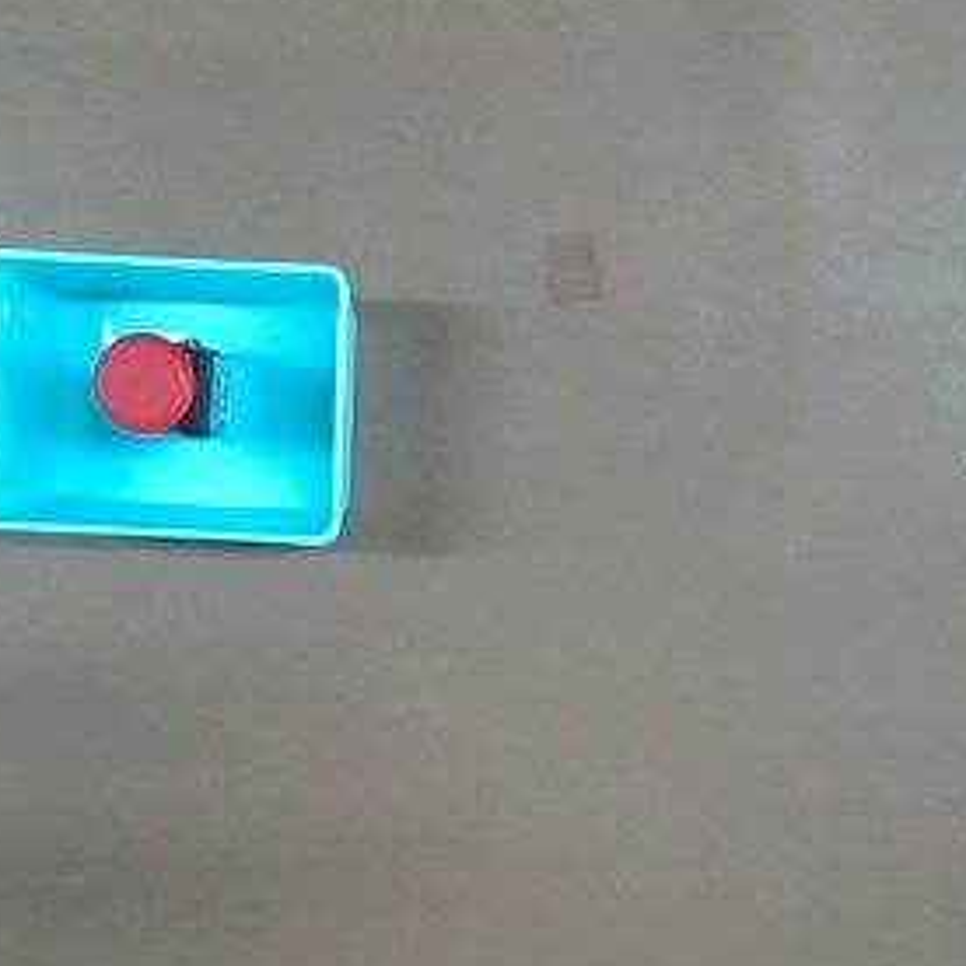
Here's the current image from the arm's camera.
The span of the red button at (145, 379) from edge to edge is 4 cm.
